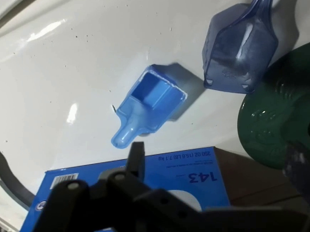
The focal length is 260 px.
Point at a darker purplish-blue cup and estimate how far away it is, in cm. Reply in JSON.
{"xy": [239, 52], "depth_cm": 26.7}
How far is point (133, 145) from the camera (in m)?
0.149
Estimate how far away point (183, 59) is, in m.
0.343
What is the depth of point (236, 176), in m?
0.480
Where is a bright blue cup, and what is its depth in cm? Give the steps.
Position in the image: (154, 96)
Edge pixels: (124, 98), (160, 126)
Apparent size = sqrt((160 - 124)^2 + (126 - 98)^2) = 46 px
Real size: about 6.3 cm
Depth = focal length * real size / apparent size = 260 * 6.3 / 46 = 35.6 cm
